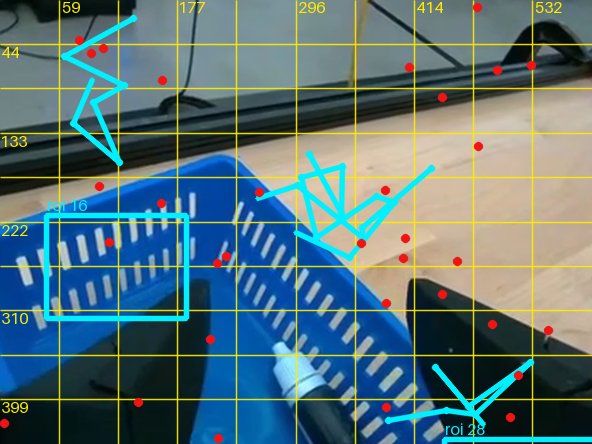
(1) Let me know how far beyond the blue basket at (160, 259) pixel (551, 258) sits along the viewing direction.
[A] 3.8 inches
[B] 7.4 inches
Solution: A
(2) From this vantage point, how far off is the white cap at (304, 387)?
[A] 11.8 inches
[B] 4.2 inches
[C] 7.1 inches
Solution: C
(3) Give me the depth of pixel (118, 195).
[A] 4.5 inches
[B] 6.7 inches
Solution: B
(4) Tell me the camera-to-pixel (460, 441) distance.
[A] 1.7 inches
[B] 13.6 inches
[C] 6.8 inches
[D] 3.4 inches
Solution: D
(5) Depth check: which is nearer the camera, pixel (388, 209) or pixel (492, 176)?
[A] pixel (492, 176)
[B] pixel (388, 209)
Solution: B
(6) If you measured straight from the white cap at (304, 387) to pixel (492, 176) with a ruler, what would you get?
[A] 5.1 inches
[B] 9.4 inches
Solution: B
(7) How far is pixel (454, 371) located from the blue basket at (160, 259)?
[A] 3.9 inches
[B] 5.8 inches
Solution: B
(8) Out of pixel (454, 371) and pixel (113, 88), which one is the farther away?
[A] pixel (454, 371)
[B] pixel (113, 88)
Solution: B
